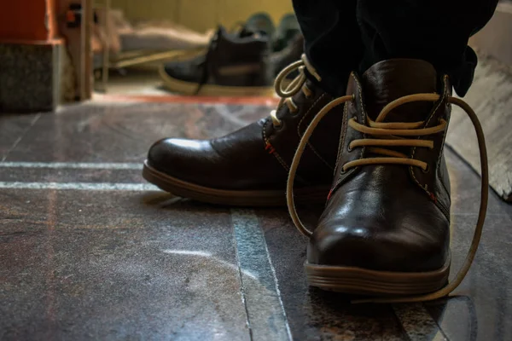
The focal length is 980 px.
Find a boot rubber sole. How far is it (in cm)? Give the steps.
Position in the image: (231, 194)
Opposite edges: (142, 176), (323, 201)
Apparent size = sqrt((323 - 142)^2 + (201 - 176)^2) = 183 px
Actual size: about 17.0 cm
Depth = focal length * actual size / apparent size = 980 * 17.0 / 183 = 91.0 cm
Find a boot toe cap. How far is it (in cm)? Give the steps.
Position in the image: (377, 247)
Opposite edges: (309, 244), (447, 251)
Apparent size = sqrt((447 - 309)^2 + (251 - 244)^2) = 138 px
Actual size: about 9.8 cm
Depth = focal length * actual size / apparent size = 980 * 9.8 / 138 = 69.6 cm
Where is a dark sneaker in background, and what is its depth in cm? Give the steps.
Position in the image: (224, 67)
Opposite edges: (163, 79), (268, 58)
Apparent size = sqrt((268 - 163)^2 + (79 - 58)^2) = 107 px
Actual size: about 20.3 cm
Depth = focal length * actual size / apparent size = 980 * 20.3 / 107 = 185.9 cm
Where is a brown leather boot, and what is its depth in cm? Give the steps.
Position in the image: (390, 187)
Opposite edges: (375, 293), (409, 60)
Apparent size = sqrt((409 - 375)^2 + (293 - 60)^2) = 235 px
Actual size: about 17.7 cm
Depth = focal length * actual size / apparent size = 980 * 17.7 / 235 = 73.8 cm
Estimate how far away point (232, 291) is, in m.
0.722
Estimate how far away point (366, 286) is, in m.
0.683
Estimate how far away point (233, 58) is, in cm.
184.4
